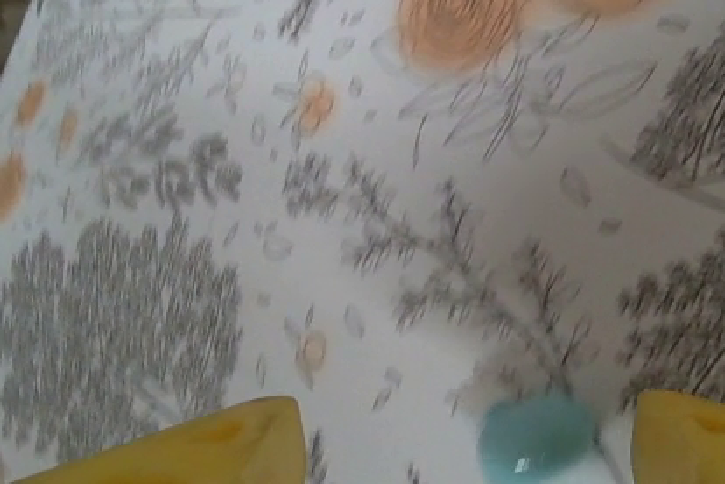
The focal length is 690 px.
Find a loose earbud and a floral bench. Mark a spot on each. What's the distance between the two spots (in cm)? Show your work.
Loose earbud: at (529, 442), depth ≈ 12.4 cm
Floral bench: at (421, 183), depth ≈ 16.2 cm
Difference across the image ≈ 5.1 cm
Depth difference = 16.2 - 12.4 = 3.8 cm
Distance = √(difference across the image² + depth difference²) = √(5.1² + 3.8²) = 6.4 cm
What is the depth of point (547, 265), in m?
0.14
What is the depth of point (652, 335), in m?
0.12
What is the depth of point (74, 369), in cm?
22.7
